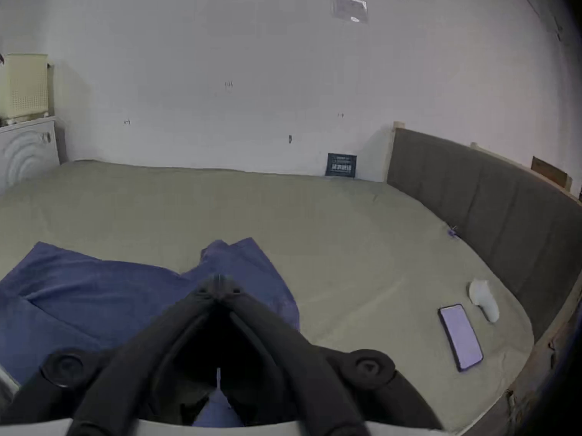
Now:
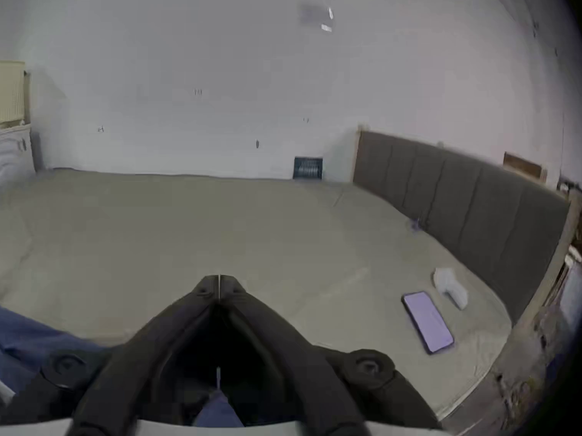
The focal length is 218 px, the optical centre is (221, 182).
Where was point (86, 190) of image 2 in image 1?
[112, 184]
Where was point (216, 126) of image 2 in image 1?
[246, 119]
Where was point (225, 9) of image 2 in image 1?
out of view
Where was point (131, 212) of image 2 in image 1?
[158, 209]
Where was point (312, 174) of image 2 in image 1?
[345, 172]
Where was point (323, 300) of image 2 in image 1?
[360, 312]
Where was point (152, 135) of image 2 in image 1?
[179, 128]
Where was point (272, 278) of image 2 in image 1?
[308, 286]
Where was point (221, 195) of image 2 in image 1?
[251, 192]
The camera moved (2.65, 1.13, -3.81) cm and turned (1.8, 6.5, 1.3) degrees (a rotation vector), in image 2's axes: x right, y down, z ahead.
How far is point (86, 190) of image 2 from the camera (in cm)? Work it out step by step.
Match in image 1: (112, 184)
Lens distortion: too large to triangulate
Depth by eye ≈ 89.9 cm
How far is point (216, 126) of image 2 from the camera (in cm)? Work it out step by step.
Match in image 1: (246, 119)
Lens distortion: small
With the camera's turn undone = (246, 119) rotated by (-1.8, -6.5, -1.3) degrees = (220, 126)
Disparity in x = 220 - 216 = 4 px, too small to triangulate
Depth by eye ≈ 117.9 cm
